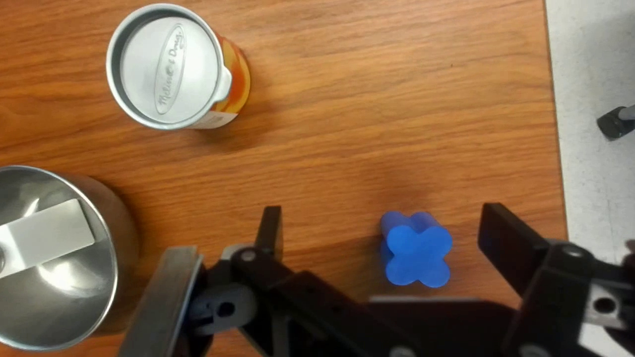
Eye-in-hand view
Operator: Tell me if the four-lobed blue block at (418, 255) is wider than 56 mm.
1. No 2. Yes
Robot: 1
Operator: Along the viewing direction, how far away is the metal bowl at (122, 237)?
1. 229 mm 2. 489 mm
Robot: 1
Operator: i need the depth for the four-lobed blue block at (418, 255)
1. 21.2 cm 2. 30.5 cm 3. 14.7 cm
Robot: 1
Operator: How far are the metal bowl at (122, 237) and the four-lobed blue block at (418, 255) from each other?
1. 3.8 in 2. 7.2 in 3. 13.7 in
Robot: 2
